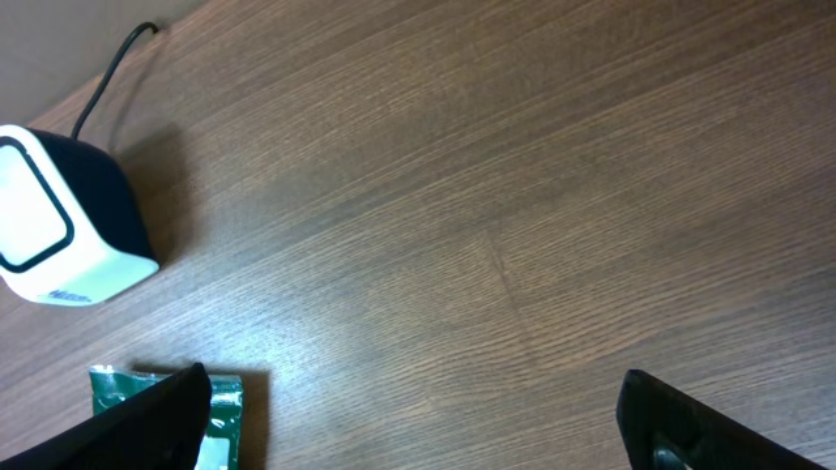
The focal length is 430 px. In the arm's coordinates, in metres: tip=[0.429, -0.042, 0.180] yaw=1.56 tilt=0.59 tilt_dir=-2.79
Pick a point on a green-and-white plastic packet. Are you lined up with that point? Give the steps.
Green-and-white plastic packet: pixel (118, 384)
Going straight down, the gripper lands at: (482, 321)
Gap right in the image ≈ -0.279 m
Gap up in the image ≈ -0.055 m
Image right, in the arm's axes = (cos(yaw), sin(yaw)) = (cos(1.56), sin(1.56)) = (0.011, 1.000)
Image up, in the arm's axes = (-sin(yaw), cos(yaw)) = (-1.000, 0.011)
Move = gap right · image right + gap up · image up = -0.279 · (0.011, 1.000) + (-0.055) · (-1.000, 0.011) = (0.052, -0.280) m
Target = tip + move = (0.429, -0.042) + (0.052, -0.280) = (0.481, -0.322) m
Length of the move = √(0.052² + (-0.280)²) = 0.285 m
Lined up (within 0.02 m)? 0.285 ≥ 0.02, so no
